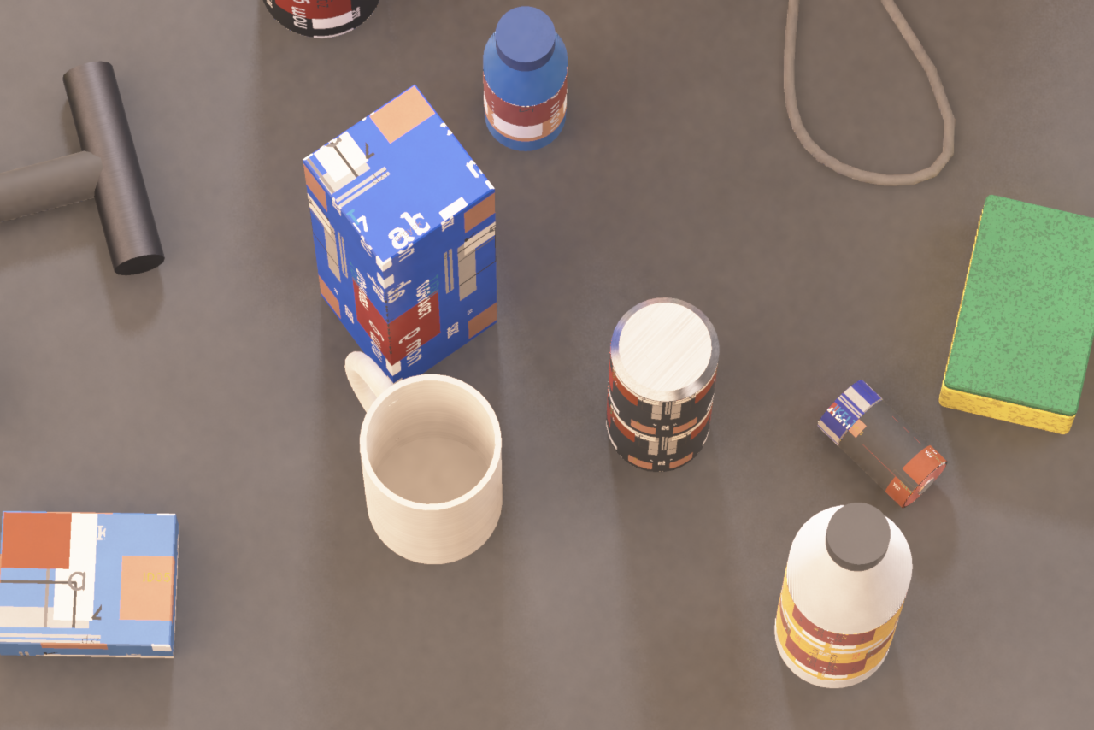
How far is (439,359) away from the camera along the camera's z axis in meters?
2.397

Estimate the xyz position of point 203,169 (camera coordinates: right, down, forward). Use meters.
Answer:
(-0.179, -0.102, 2.432)

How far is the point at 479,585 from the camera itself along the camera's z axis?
7.764 feet

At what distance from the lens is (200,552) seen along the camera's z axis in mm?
2371

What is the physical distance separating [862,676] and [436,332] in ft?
0.904

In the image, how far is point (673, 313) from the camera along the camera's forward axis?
2.269 metres

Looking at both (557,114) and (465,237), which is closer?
(465,237)

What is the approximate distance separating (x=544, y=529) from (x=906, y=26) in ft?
1.090

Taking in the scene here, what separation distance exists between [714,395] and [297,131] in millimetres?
260

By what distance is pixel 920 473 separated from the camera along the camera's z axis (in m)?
2.351

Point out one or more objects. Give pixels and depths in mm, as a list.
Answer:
- box (88, 584): 2339 mm
- battery (882, 444): 2356 mm

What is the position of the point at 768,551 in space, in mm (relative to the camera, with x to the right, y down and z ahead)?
(113, 95, 2372)

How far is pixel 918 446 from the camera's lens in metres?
2.357

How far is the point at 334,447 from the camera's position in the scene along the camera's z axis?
7.833ft

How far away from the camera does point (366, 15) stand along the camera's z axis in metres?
2.447

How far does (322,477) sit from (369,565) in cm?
5.3

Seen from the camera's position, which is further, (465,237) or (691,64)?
(691,64)
